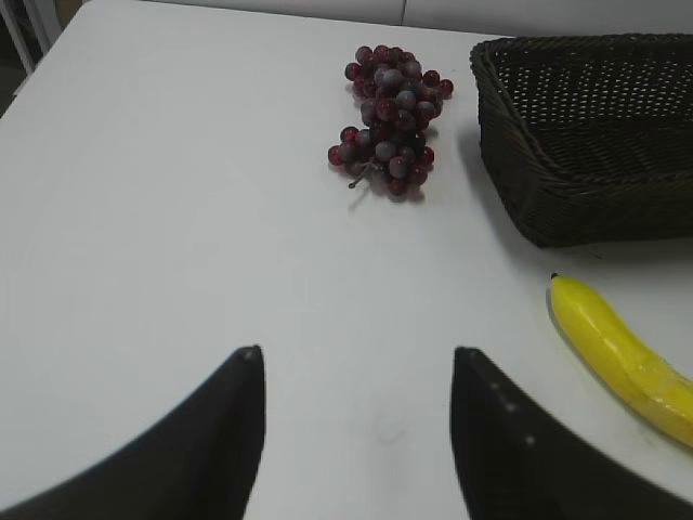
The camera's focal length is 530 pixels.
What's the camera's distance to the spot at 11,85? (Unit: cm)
150.4
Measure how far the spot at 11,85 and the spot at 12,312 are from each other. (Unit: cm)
143.6
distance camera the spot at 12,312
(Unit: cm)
35.9
